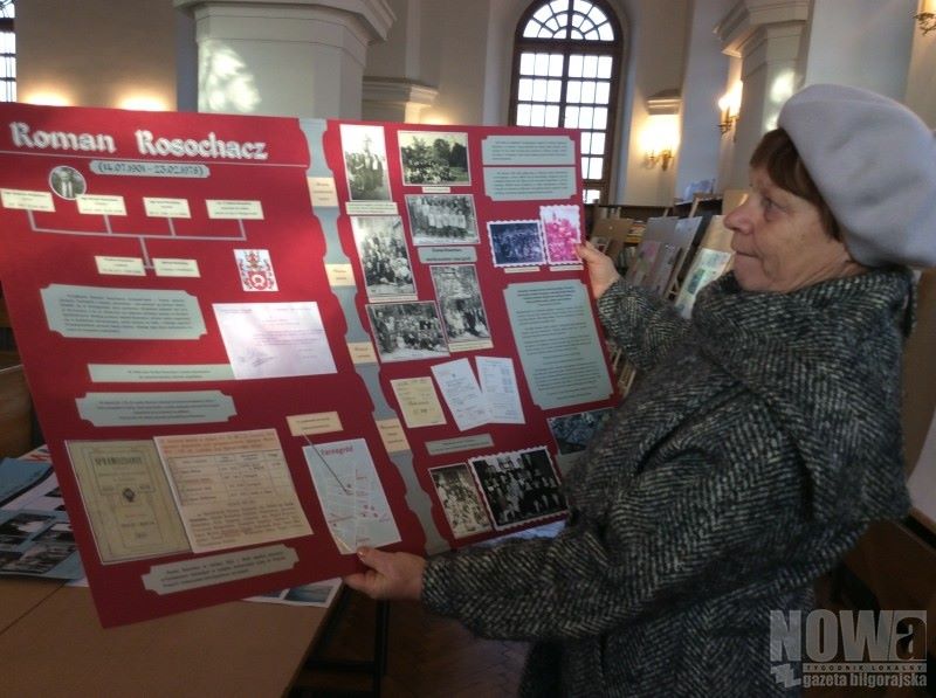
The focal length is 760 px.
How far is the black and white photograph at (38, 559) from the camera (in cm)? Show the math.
Opposite edges: (6, 575), (71, 543)
Physical span ≈ 12.7 cm
Apparent span = √((71 − 6)² + (575 − 543)²) = 72 px
Distance = focal length × physical span ÷ apparent span = 760 × 12.7 ÷ 72 = 134.1 cm
